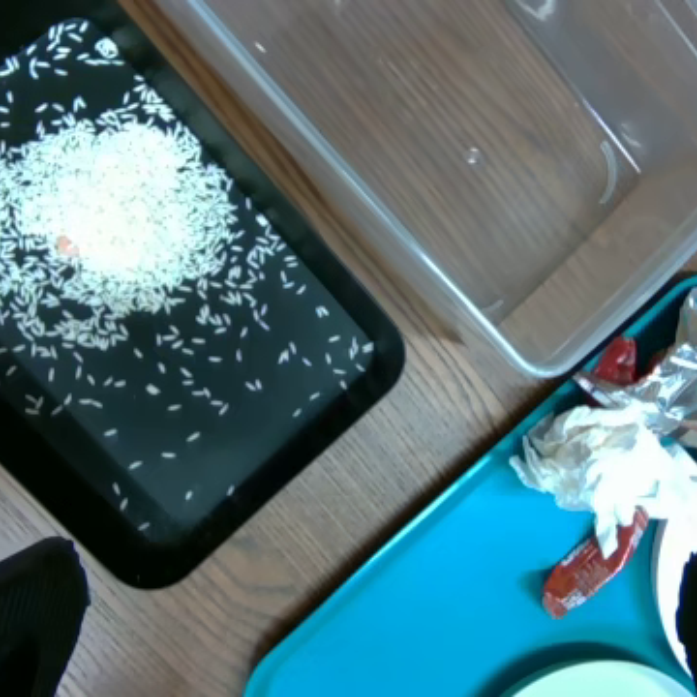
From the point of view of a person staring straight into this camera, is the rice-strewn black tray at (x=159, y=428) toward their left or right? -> Right
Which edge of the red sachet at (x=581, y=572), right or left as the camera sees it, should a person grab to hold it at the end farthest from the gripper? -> Right
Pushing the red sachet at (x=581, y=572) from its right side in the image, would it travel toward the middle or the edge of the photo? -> The middle
